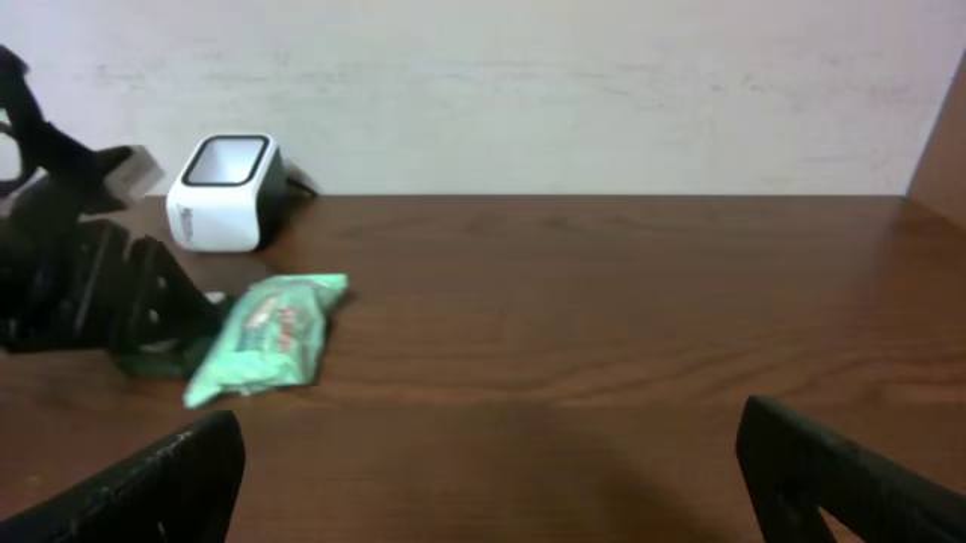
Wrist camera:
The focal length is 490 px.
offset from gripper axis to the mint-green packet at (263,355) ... Left by 0.144 metres, down by 0.115 metres.
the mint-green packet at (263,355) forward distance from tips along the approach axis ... 0.199 metres.
